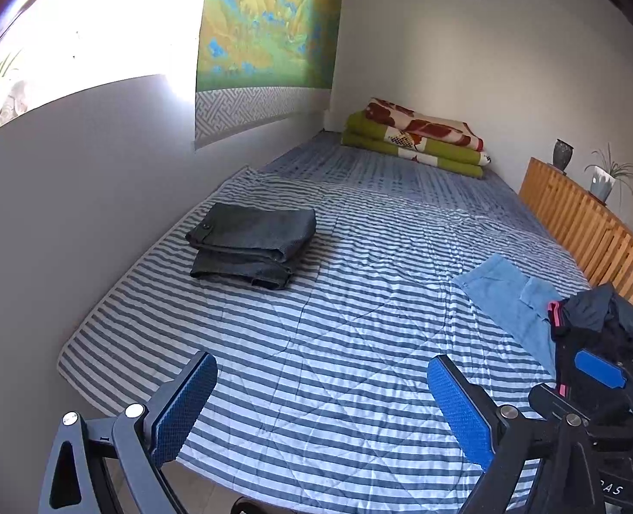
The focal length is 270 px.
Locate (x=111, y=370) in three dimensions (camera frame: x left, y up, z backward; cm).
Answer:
(35.5, -18.8, -32.7)

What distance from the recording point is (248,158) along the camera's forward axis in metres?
1.028

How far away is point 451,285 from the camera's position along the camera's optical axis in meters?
0.559

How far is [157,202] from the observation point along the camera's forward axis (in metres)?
0.638

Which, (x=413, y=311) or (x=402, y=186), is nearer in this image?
(x=413, y=311)

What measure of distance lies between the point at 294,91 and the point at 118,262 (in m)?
1.116

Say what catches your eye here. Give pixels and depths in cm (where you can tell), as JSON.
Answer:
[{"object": "wooden slatted rail", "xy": [588, 224]}, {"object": "striped bed", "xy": [343, 328], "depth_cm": 45.2}, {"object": "potted plant", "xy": [603, 182]}, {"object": "vase", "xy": [562, 154]}]

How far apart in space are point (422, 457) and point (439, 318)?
28.0 centimetres

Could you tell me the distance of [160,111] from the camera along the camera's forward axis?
1.746 feet

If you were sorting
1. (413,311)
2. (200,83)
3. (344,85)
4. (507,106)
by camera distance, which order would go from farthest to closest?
(344,85) → (507,106) → (200,83) → (413,311)

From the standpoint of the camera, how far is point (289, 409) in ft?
1.071

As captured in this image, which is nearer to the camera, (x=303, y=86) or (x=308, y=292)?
(x=308, y=292)

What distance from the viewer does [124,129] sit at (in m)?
0.449

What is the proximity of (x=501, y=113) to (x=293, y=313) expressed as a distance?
2.084 meters

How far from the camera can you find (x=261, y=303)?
48.6cm

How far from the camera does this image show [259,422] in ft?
1.008

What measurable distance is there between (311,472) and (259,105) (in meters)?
1.131

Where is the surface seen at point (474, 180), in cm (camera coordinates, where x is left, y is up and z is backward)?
(-95.1, 47.6, -136.0)
